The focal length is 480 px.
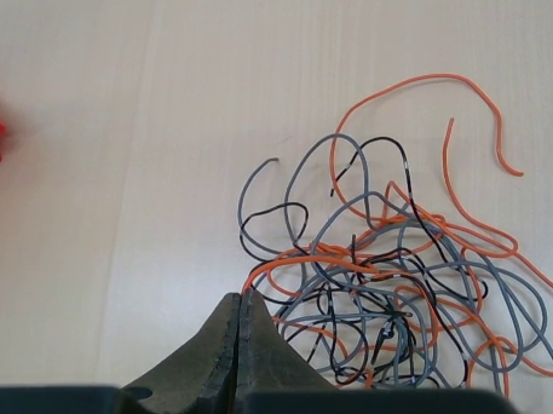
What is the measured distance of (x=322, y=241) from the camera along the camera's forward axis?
10.39 inches

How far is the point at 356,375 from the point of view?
23.7 centimetres

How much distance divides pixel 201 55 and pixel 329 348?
0.674ft

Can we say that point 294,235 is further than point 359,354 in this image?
Yes

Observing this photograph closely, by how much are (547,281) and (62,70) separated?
342mm

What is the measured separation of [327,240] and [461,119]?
0.10 metres

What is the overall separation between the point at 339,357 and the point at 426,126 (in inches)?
5.24

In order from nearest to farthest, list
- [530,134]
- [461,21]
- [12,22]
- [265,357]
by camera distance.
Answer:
[265,357], [530,134], [461,21], [12,22]

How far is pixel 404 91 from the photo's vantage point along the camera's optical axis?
277 millimetres

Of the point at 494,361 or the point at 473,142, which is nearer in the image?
the point at 494,361

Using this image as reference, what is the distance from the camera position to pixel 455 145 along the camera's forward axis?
0.26m

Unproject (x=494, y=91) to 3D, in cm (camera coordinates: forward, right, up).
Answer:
(26.3, 11.6, 6.1)

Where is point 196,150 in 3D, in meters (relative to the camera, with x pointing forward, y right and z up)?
(0.303, -0.050, 0.035)

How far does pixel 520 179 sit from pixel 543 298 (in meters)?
0.06

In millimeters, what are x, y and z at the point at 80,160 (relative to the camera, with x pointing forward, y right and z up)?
(327, -135, 32)

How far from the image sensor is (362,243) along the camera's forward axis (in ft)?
0.84

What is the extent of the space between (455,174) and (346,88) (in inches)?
3.18

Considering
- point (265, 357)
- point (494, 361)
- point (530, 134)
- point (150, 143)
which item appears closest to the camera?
point (265, 357)

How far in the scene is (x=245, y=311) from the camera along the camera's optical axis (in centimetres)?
12.2

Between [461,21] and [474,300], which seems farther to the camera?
[461,21]

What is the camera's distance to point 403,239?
25.3 centimetres

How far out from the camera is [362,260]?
0.25 m

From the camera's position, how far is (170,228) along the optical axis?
0.29 meters
